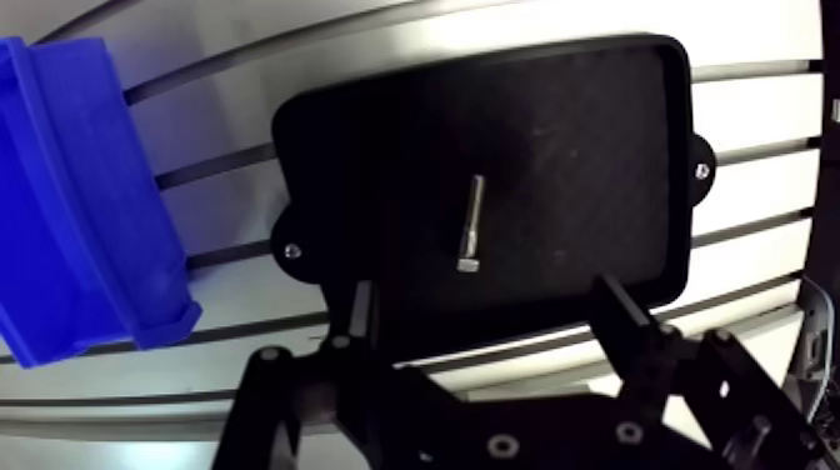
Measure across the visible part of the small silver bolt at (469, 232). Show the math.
Physical size: about 4.7 cm
Edge pixels: (467, 272), (474, 175)
Apparent size = sqrt((474 - 467)^2 + (272 - 175)^2) = 97 px
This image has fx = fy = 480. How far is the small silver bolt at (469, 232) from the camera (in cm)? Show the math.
Distance = focal length * physical size / apparent size = 480 * 4.7 / 97 = 23.3 cm
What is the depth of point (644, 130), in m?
0.217
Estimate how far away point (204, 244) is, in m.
0.251
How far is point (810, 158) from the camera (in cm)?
22.3
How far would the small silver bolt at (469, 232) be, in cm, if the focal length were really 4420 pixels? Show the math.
Distance = focal length * physical size / apparent size = 4420 * 4.7 / 97 = 214.2 cm
